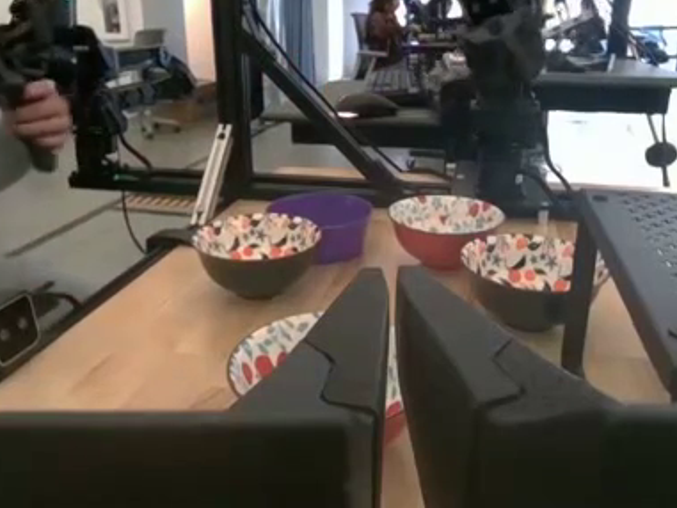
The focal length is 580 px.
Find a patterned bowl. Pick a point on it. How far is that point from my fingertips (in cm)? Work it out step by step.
Where the fingertips would meet: pixel (392, 291), depth: about 10.9 cm
Patterned bowl: pixel (452, 212), depth: about 62.7 cm
Forward = object depth - fingertip depth = 62.7 - 10.9 = 51.8 cm
Right of the fingertips: about 11.5 cm
Down from the fingertips: about 0.2 cm
Total distance = sqrt(forward^2 + right^2 + down^2) = sqrt(51.8^2 + 11.5^2 + 0.2^2) = 53.1 cm
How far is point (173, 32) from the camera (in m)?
4.52
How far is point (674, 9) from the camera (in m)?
4.32
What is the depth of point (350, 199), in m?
0.67
